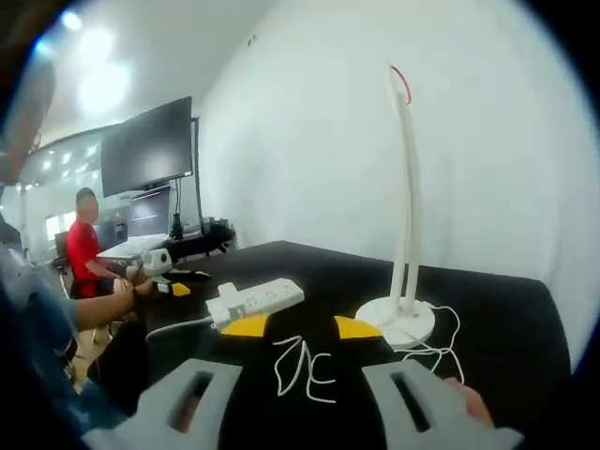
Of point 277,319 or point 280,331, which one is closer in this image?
point 280,331

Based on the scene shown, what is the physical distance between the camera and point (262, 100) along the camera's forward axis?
40.34 inches

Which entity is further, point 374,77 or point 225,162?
point 225,162

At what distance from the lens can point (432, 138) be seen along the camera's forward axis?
1.409 ft

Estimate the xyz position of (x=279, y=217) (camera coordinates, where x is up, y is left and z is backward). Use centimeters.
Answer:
(4.6, 11.9, -106.5)

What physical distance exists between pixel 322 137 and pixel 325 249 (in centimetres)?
46.4

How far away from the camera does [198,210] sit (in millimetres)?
2527

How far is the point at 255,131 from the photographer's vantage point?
1.14m

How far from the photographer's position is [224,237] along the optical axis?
1.55 metres

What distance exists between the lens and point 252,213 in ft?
4.28

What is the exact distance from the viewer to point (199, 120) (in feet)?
7.58

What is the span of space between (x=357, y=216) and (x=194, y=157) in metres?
2.62

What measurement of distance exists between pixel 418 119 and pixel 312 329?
606 mm

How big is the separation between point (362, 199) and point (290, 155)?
447 millimetres

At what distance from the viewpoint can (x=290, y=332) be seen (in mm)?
309

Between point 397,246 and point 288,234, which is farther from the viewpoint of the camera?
point 288,234

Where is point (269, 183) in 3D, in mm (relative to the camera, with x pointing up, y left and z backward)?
(244, 183, -1092)

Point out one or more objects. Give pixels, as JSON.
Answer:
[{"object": "loose cord", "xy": [295, 369]}]
